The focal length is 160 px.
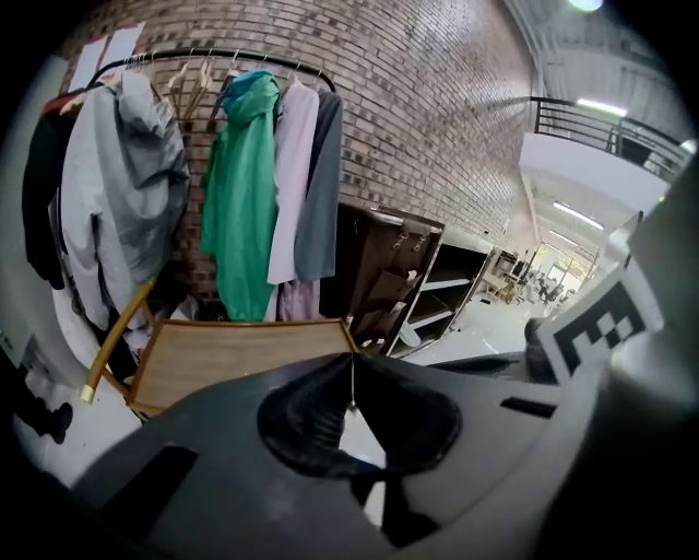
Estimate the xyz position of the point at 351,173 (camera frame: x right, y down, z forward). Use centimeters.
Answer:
(0.2, -57.9, 82.9)

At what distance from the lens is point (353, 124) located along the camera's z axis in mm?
684

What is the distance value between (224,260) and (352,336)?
22.85 inches

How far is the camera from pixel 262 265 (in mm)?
426

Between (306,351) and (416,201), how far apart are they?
1.220m

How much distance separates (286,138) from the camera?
0.326 m

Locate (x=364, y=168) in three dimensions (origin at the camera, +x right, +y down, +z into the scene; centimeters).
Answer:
(7.8, -62.4, 84.7)

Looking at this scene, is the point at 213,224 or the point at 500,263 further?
the point at 500,263

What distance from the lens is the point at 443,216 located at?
1361 millimetres

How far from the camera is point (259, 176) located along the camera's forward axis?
332 mm

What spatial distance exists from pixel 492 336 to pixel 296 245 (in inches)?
119.62

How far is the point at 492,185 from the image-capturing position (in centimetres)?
153.0

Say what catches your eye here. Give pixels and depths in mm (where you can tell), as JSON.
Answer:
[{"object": "garments", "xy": [235, 196], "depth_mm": 326}, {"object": "wall", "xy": [436, 97]}, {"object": "thin metal rail", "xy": [218, 51]}]

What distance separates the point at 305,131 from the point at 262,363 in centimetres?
61.7

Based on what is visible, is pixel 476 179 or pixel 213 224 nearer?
pixel 213 224

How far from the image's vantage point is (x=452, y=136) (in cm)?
95.2

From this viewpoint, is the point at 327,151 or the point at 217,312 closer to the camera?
the point at 327,151

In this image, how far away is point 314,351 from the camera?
480mm
